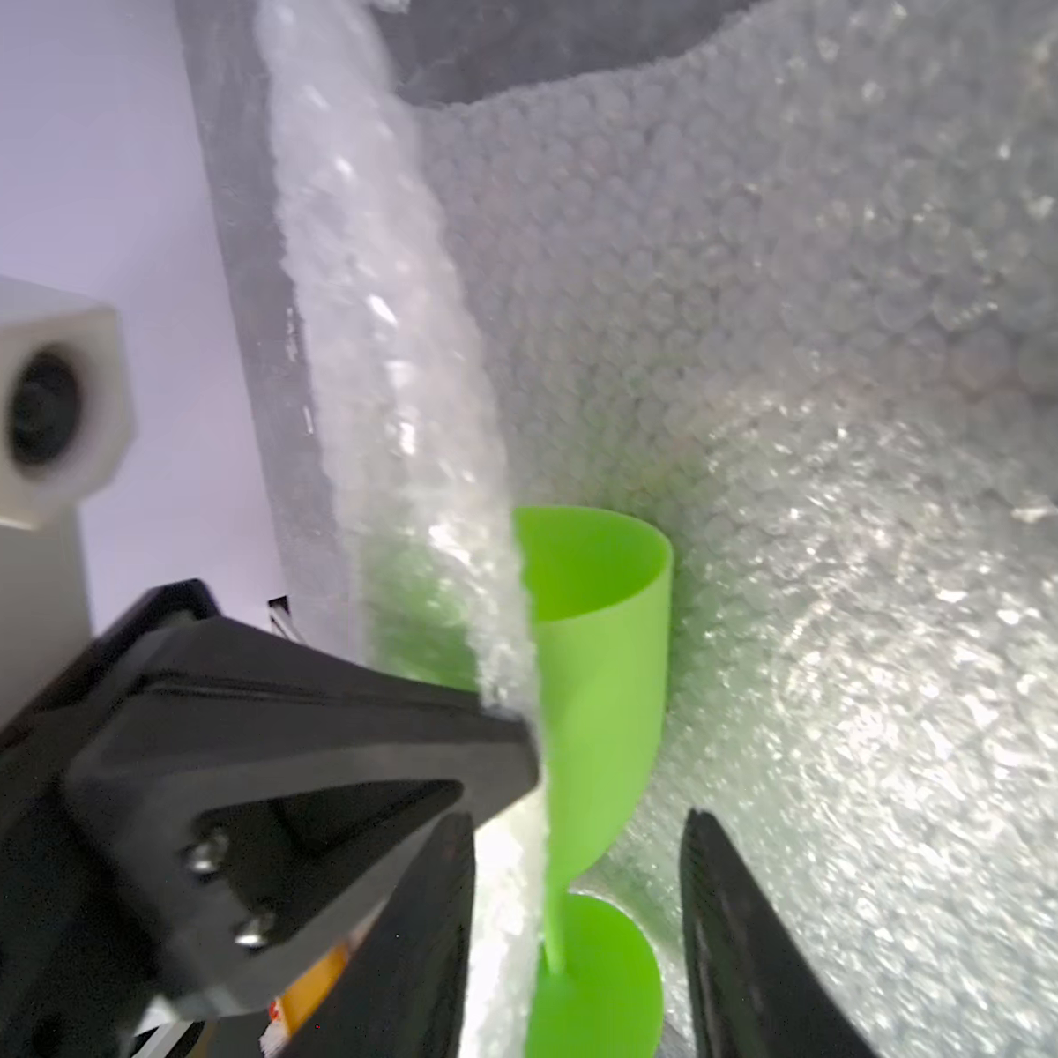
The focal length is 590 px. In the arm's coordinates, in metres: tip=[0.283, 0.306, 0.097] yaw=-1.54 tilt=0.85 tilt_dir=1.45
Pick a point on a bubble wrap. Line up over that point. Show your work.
Bubble wrap: at (940, 295)
Going straight down, the gripper lands at: (832, 651)
Error right in the image ≈ 0.010 m
Error up in the image ≈ 0.079 m
Image right, in the arm's axes = (cos(yaw), sin(yaw)) = (cos(-1.54), sin(-1.54)) = (0.031, -1.000)
Image up, in the arm's axes = (-sin(yaw), cos(yaw)) = (1.000, 0.031)
Move = error right * image right + error up * image up = 0.010 * (0.031, -1.000) + 0.079 * (1.000, 0.031) = (0.079, -0.008) m
New position = tip + move = (0.283, 0.306) + (0.079, -0.008) = (0.362, 0.298) m
Distance to move = sqrt(0.079^2 + (-0.008)^2) = 0.079 m
Already lined up (within 0.02 m)? 0.079 >= 0.02, so no
